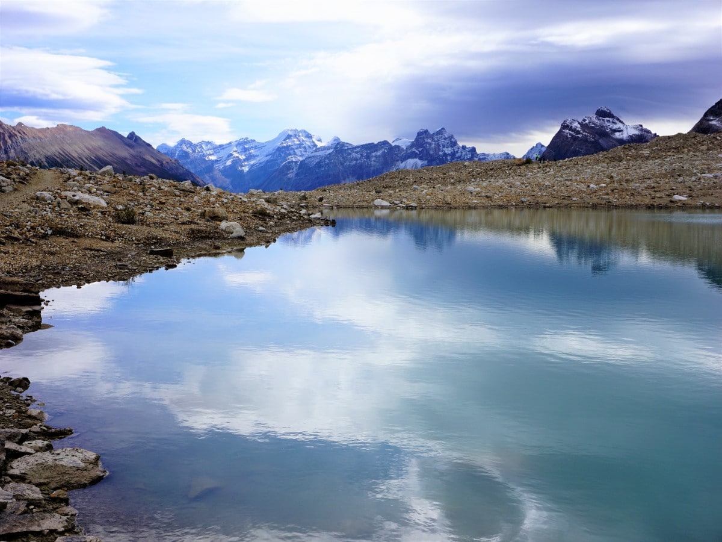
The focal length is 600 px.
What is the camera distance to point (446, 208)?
205 feet

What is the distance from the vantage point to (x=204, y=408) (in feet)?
33.8

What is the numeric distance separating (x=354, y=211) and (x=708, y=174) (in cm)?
3791

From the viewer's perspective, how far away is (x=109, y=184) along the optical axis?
124ft

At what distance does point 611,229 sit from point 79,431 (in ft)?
120

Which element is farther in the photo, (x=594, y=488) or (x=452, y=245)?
(x=452, y=245)

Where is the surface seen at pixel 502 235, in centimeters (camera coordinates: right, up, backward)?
(898, 227, -3794)

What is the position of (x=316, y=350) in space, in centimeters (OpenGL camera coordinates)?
(-102, -180, -1364)

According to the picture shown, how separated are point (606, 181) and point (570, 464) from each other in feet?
209

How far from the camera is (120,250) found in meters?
24.4

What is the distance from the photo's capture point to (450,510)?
7277 millimetres

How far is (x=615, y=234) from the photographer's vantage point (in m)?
36.4

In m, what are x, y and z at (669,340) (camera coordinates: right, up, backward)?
(7.43, -1.68, -14.44)

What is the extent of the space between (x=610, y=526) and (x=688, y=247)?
28027 mm

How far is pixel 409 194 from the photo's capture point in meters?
71.9

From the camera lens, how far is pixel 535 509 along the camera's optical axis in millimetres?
7324

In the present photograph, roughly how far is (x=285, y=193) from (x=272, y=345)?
66.6 m

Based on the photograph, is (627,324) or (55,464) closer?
(55,464)

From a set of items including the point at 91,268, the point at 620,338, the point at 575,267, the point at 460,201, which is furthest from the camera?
the point at 460,201

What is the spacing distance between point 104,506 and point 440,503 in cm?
409

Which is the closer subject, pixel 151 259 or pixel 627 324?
pixel 627 324

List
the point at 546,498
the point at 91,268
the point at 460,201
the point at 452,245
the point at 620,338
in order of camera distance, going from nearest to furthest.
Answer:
the point at 546,498, the point at 620,338, the point at 91,268, the point at 452,245, the point at 460,201

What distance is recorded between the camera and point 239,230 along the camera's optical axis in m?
33.3
